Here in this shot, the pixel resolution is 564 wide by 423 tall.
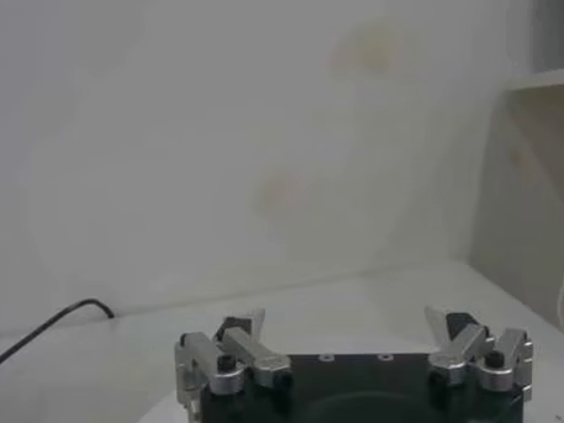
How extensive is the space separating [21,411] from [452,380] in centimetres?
45.4

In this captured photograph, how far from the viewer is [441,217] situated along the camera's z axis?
62.9cm

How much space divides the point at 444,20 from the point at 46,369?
70.3 cm

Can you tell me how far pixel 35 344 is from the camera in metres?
0.569

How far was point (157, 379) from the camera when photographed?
0.441 metres

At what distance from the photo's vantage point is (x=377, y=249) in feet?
2.071

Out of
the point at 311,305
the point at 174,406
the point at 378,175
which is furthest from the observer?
the point at 378,175

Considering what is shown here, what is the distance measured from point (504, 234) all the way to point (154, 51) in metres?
0.600

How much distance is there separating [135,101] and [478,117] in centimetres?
50.4

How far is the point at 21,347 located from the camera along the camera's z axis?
51.5cm

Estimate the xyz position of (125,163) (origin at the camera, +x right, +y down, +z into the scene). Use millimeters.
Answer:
(-214, -66, 590)

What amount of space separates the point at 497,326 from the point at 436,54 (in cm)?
39.9

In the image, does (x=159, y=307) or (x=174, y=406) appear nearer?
(x=174, y=406)

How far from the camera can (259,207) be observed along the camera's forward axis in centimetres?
61.1

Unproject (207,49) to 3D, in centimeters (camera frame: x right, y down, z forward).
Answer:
(-9.9, -22.0, 57.3)

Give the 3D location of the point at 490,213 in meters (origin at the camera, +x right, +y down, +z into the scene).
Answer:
(0.342, 0.004, 0.633)

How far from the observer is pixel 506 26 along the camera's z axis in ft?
1.937

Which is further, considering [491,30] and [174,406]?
[491,30]

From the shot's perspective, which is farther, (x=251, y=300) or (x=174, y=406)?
(x=251, y=300)

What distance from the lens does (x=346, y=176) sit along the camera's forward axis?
0.611 metres

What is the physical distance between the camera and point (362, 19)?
0.578 meters

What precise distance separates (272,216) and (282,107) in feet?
0.518

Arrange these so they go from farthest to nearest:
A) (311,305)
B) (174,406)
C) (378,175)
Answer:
1. (378,175)
2. (311,305)
3. (174,406)
